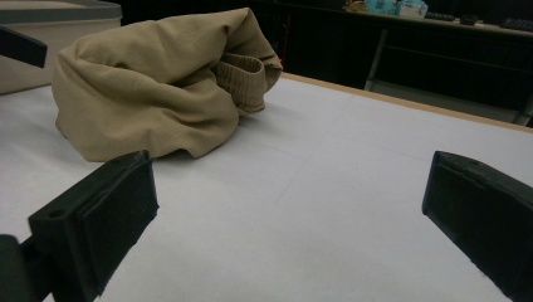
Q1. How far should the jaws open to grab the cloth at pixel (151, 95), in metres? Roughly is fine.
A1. 0.12 metres

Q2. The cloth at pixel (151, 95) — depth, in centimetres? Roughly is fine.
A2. 23 centimetres

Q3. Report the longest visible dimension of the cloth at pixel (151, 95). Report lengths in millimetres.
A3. 224 millimetres

